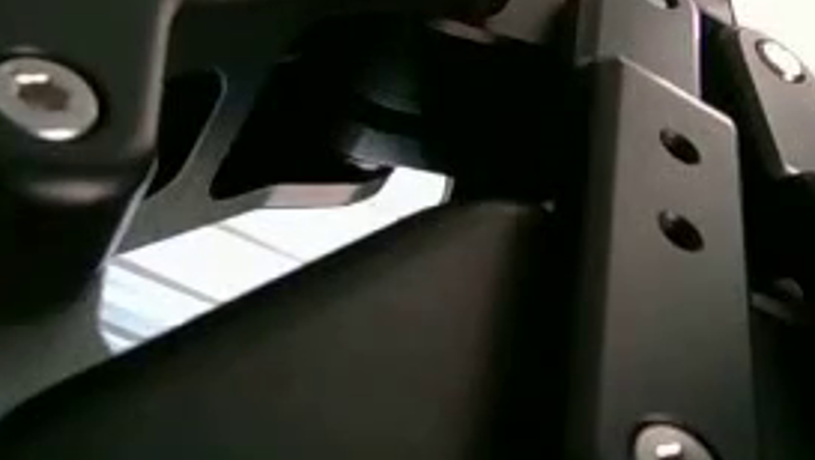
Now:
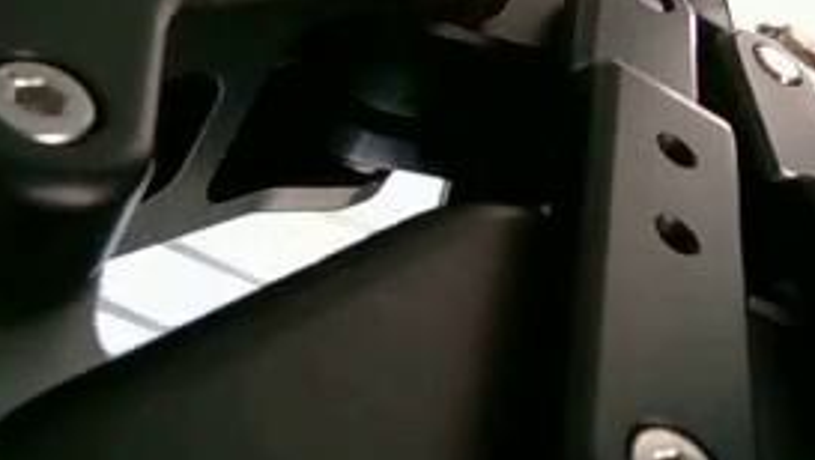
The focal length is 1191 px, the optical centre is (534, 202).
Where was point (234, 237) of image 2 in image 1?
hidden
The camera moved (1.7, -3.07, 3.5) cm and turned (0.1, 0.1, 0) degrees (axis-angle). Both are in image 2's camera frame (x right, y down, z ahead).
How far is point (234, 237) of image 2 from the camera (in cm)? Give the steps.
Match in image 1: hidden, so can't triangulate
Estimated depth ~ 37.2 cm
